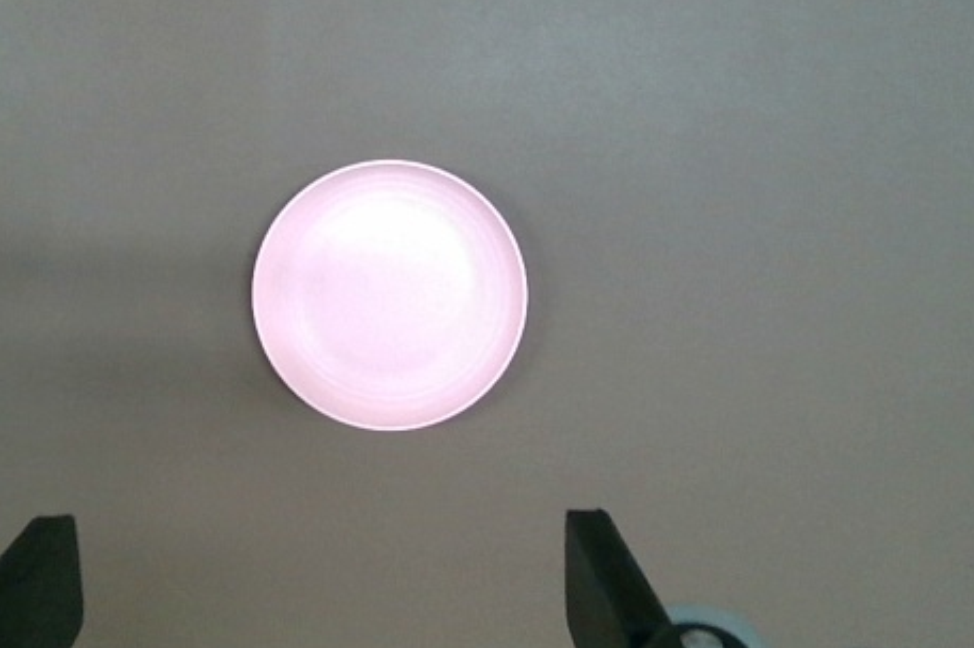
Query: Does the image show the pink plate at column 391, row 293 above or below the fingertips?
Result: above
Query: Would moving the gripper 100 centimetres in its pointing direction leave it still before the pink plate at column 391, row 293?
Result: no
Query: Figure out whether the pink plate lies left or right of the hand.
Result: right
